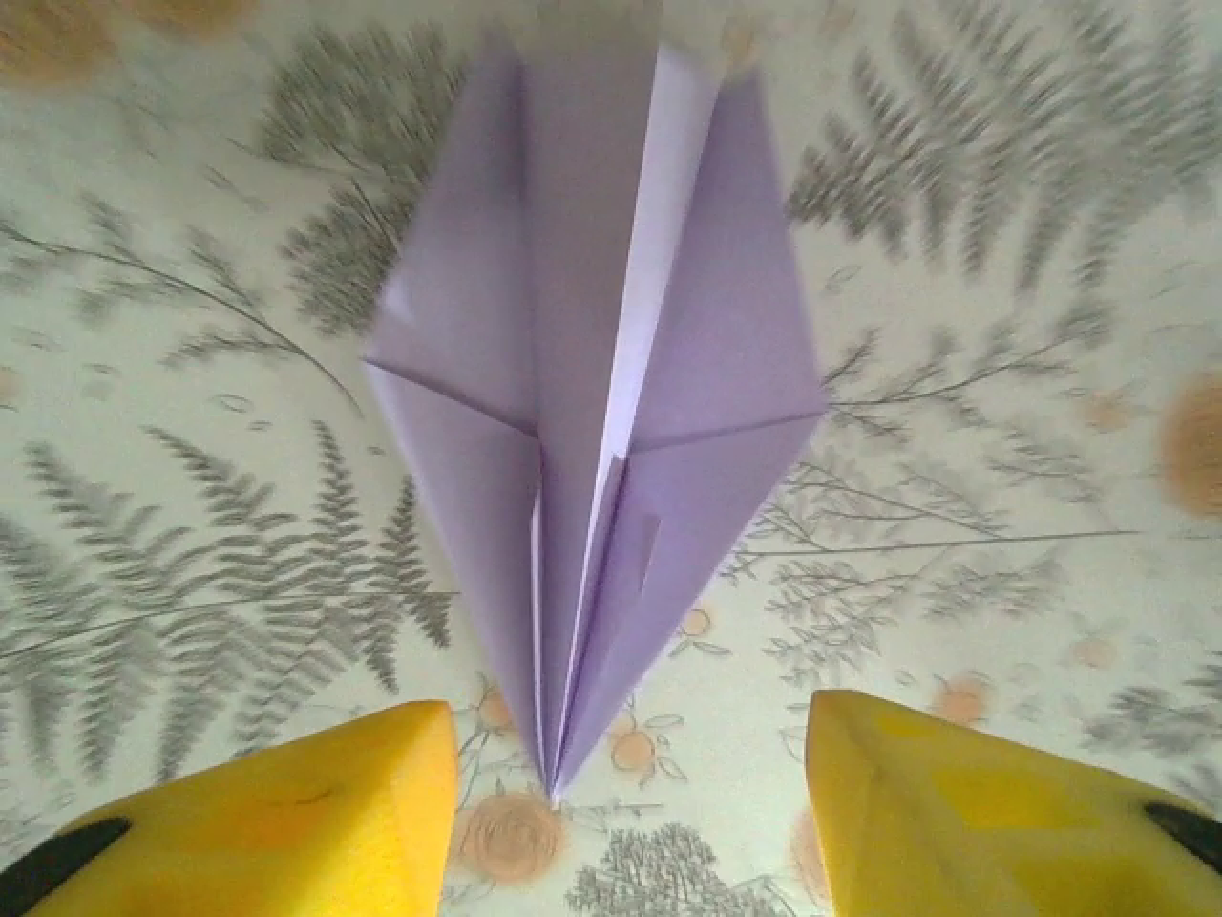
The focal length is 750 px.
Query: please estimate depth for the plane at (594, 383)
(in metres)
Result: 0.180 m
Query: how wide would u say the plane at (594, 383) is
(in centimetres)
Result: 12.1 cm
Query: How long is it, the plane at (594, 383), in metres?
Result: 0.170 m
